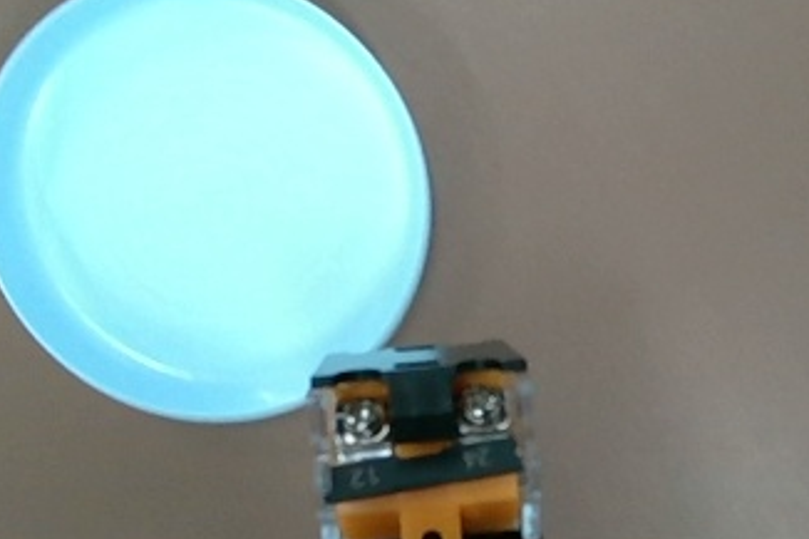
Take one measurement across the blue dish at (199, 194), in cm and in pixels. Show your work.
True size ~ 18.5 cm
Edge pixels: (21, 322), (374, 60)
Apparent size = sqrt((374 - 21)**2 + (322 - 60)**2) = 440 px
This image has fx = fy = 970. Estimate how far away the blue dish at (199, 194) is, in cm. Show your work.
Depth = focal length * true size / apparent size = 970 * 18.5 / 440 = 40.8 cm
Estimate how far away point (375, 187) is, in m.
0.408
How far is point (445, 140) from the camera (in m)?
0.409
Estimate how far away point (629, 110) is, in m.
0.408
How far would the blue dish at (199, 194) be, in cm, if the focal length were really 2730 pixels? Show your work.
Depth = focal length * true size / apparent size = 2730 * 18.5 / 440 = 114.8 cm
